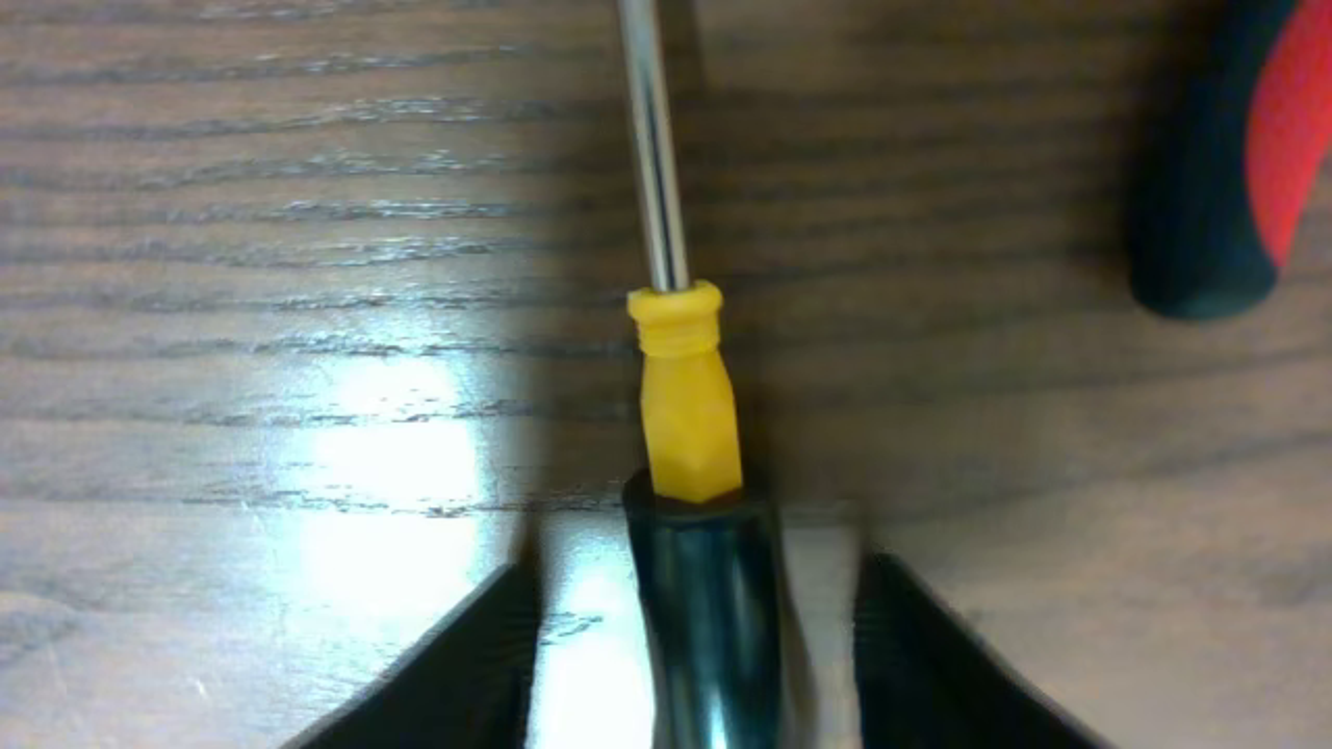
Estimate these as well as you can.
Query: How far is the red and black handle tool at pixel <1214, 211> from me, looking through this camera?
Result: 7.0 centimeters
